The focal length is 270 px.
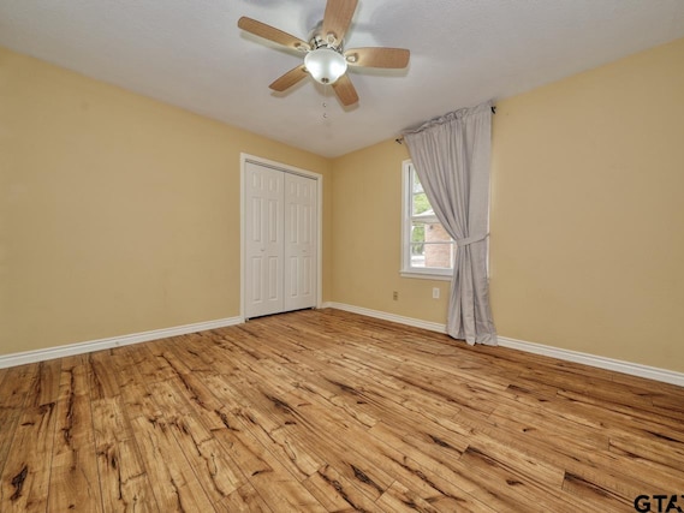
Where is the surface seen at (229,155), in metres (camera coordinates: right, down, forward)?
(-1.41, -1.27, 3.46)

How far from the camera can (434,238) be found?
343cm

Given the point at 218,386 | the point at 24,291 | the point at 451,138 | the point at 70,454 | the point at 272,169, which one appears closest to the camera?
the point at 70,454

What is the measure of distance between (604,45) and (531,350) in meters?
2.52

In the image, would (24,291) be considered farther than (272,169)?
No

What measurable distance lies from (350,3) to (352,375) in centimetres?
235

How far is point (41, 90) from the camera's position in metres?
2.34

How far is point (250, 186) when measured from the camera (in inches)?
145

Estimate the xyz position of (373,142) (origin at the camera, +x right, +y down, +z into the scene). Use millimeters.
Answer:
(452, -1625, 3895)

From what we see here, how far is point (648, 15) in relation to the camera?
69.0 inches

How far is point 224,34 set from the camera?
201 cm

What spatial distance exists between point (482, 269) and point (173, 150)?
3563mm

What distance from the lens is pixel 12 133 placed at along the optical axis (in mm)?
2232

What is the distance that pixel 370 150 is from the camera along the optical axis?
399 cm

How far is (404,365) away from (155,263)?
2.71 metres

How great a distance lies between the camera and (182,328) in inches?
122

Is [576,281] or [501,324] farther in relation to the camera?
[501,324]

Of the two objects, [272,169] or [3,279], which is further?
[272,169]

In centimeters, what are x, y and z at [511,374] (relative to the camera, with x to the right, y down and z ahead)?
(133, 92, 213)

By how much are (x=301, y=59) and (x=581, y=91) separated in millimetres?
2396

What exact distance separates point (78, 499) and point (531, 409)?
7.37ft

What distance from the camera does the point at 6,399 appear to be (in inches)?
69.0

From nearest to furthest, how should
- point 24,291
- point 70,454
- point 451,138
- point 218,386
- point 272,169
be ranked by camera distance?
point 70,454
point 218,386
point 24,291
point 451,138
point 272,169
